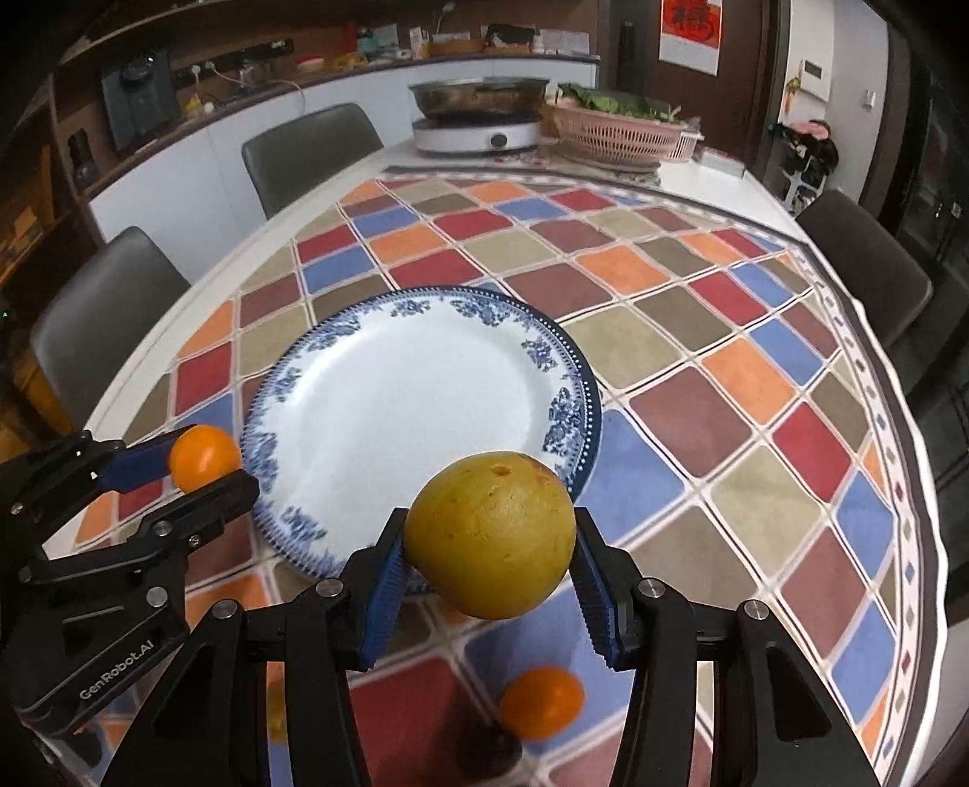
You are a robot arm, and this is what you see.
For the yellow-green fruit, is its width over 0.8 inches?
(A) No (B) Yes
B
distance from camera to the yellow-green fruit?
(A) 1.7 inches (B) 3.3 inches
B
